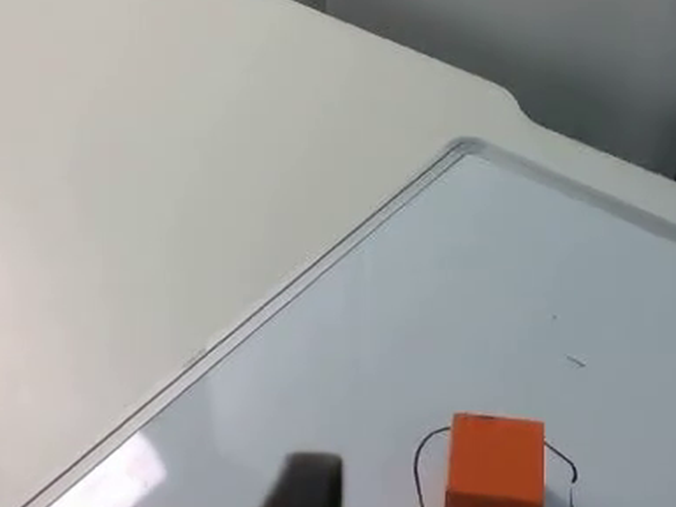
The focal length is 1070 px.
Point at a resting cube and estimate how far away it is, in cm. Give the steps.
Location: (495, 460)
Opposite edges: (448, 479), (542, 489)
Size in the image = √((542 − 448)² + (489 − 479)²) = 95 px
Actual size ≈ 4.6 cm
Depth = focal length × actual size / size in the image = 1070 × 4.6 / 95 = 51.8 cm
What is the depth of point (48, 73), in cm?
91.9
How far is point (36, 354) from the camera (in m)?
0.679
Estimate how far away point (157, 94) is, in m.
0.894
